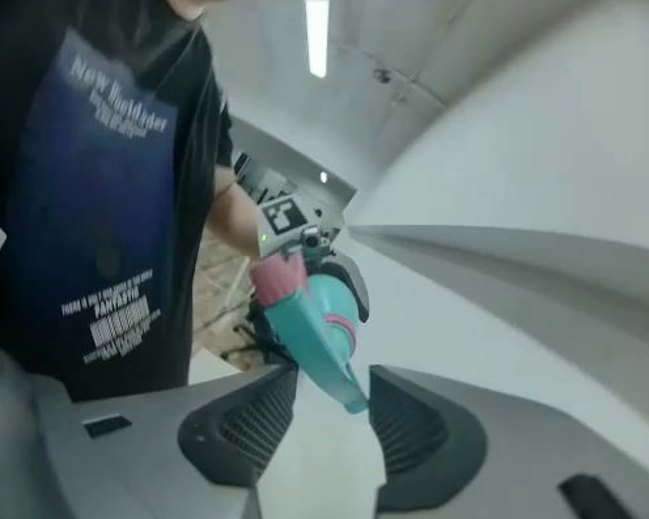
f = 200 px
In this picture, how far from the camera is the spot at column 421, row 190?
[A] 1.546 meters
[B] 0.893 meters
B
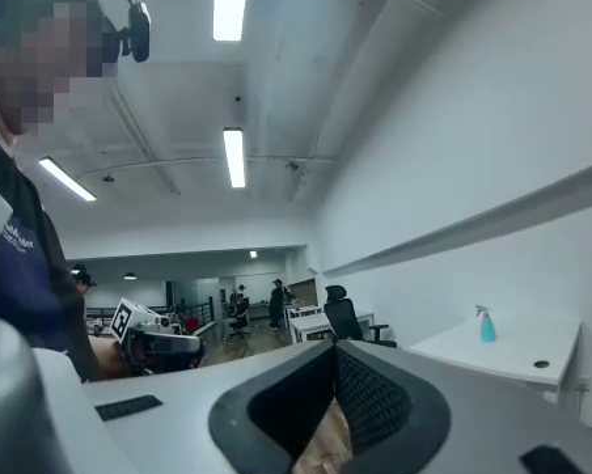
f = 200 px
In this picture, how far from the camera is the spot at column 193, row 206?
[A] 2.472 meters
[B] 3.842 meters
B
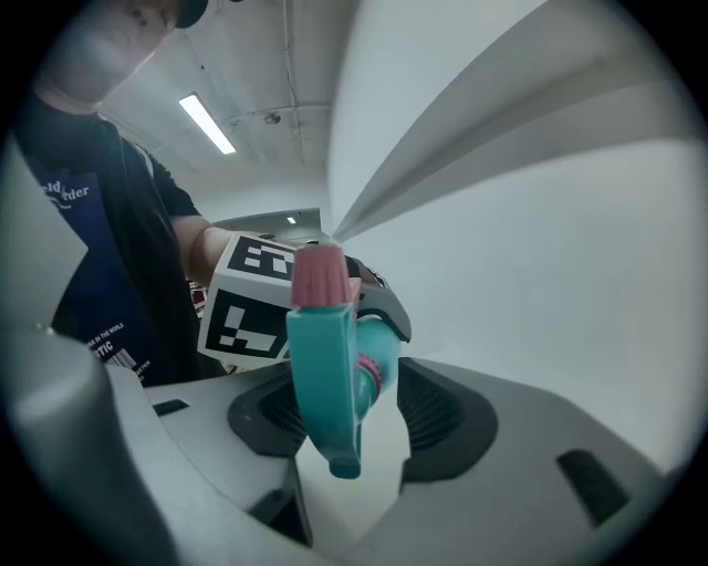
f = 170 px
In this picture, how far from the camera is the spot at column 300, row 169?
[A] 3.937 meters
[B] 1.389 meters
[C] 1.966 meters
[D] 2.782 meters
D
